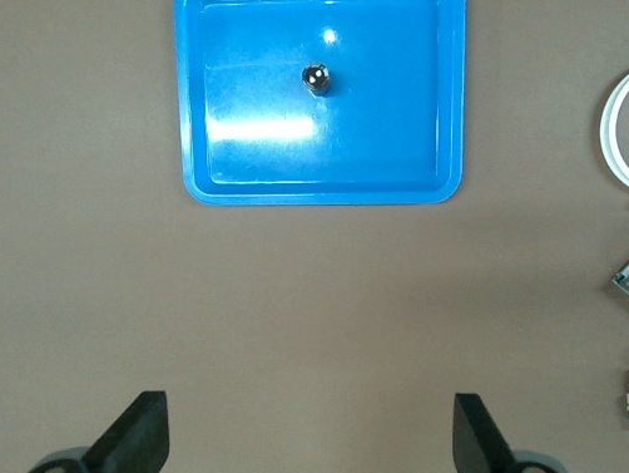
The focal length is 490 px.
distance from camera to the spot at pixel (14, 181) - 64 centimetres.
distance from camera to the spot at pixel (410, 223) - 60 centimetres.
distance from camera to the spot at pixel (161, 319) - 65 centimetres.
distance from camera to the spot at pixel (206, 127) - 61 centimetres.
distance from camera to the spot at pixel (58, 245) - 65 centimetres.
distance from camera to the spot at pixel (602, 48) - 55 centimetres.
